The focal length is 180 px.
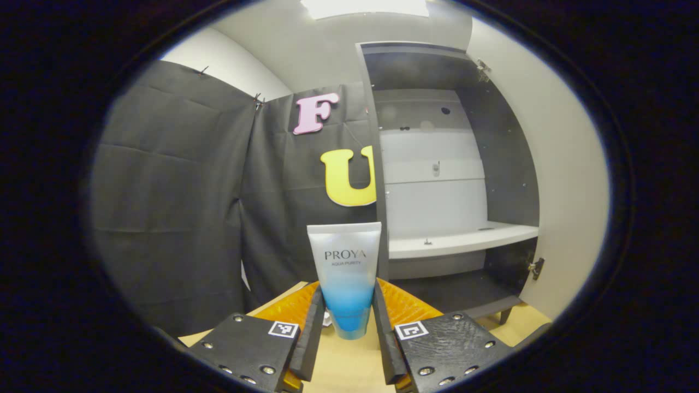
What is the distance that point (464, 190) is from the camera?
0.512 metres

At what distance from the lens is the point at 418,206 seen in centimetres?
55.5

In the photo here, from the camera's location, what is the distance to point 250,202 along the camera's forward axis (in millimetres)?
915

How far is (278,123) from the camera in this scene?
99.3 cm

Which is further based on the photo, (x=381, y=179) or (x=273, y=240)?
(x=273, y=240)

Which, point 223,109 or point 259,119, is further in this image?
point 259,119

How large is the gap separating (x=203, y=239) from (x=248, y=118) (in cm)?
95.2

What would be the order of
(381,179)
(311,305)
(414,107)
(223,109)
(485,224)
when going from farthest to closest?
(223,109) → (414,107) → (485,224) → (381,179) → (311,305)

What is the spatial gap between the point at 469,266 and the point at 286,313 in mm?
641

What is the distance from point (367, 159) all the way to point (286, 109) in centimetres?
71.9

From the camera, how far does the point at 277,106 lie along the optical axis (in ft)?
3.362

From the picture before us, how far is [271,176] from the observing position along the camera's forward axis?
0.922 m

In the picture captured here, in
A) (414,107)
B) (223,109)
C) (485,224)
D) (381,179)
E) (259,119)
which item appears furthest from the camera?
(259,119)

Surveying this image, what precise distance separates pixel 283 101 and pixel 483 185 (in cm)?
132.7

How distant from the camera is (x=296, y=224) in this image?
0.882m

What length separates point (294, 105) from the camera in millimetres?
1004

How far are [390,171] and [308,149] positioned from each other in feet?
1.770

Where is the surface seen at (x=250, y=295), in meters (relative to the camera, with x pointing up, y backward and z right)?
(-0.717, -0.838, -0.637)

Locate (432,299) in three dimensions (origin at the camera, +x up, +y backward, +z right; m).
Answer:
(-0.314, -0.363, 0.232)

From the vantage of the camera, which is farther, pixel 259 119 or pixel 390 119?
pixel 259 119

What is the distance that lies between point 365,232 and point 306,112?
111.6cm

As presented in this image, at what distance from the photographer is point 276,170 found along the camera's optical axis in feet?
3.107

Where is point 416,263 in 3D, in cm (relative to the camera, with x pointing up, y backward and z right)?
(-24.7, -51.8, 22.9)
